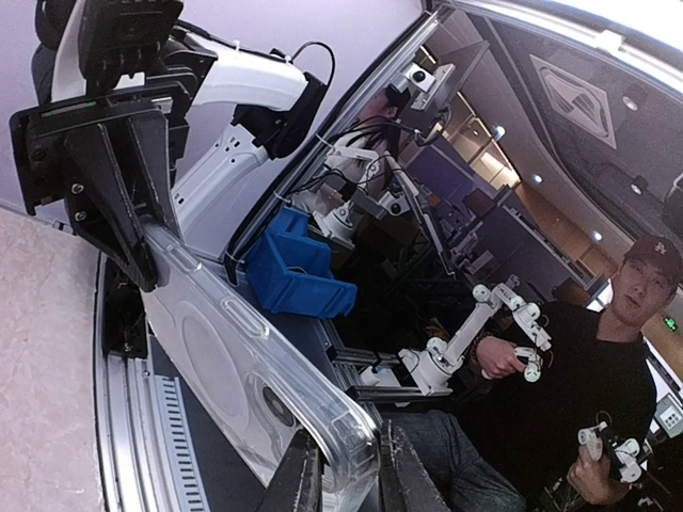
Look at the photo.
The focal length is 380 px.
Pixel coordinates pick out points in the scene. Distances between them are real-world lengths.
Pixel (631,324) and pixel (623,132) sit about 3016 millimeters from each other.
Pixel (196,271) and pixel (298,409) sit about 66 millimeters from each other.
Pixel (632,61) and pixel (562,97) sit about 3611 millimeters from each other.
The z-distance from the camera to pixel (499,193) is 3528 millimeters.
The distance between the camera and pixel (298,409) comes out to 86 millimeters.
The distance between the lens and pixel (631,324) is 717 millimeters.
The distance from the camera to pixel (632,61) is 304 millimeters.
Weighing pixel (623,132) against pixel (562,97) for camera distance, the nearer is pixel (623,132).
